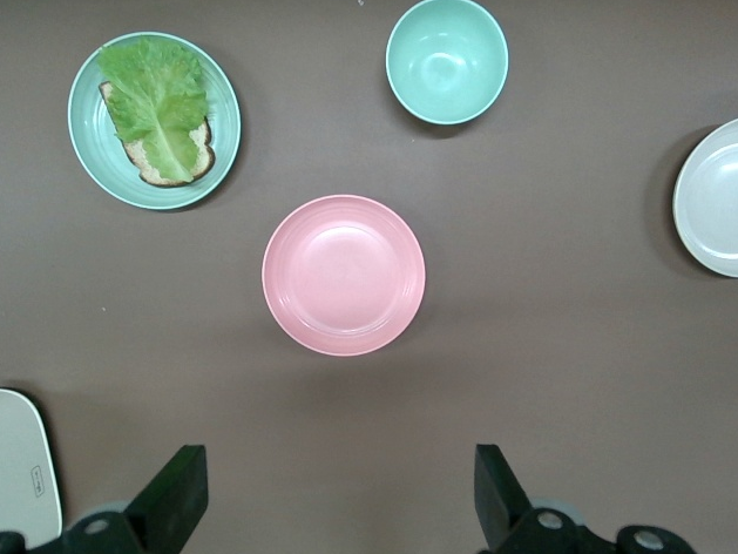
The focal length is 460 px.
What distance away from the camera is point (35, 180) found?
1.835ft

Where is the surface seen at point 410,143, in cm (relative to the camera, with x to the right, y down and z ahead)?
(5.0, -16.3, 56.0)

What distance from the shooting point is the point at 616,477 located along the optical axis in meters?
0.613

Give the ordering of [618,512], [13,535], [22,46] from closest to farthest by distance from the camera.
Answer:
1. [13,535]
2. [22,46]
3. [618,512]

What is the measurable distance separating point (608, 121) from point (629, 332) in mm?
271

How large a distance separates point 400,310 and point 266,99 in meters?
0.305

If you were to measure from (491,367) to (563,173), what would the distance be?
26.4 centimetres

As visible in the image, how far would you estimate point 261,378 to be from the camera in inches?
23.33

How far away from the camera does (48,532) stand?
23.04 inches

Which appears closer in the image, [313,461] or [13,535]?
[13,535]

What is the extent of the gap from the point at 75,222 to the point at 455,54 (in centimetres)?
50.8

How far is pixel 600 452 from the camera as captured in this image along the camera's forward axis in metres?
0.609

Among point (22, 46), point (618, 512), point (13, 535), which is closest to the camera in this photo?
point (13, 535)

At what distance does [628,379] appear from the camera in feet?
1.960

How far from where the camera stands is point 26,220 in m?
0.565

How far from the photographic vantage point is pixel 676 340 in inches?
23.31

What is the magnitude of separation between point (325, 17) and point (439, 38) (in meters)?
0.137

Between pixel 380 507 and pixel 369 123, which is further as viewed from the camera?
pixel 380 507

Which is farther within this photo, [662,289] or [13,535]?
[662,289]

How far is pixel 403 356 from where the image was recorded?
59.1 centimetres

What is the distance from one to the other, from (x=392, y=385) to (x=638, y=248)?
1.190ft

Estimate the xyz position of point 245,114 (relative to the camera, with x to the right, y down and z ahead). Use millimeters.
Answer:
(-150, -197, 553)

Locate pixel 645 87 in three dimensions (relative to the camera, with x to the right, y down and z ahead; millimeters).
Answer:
(339, -232, 554)
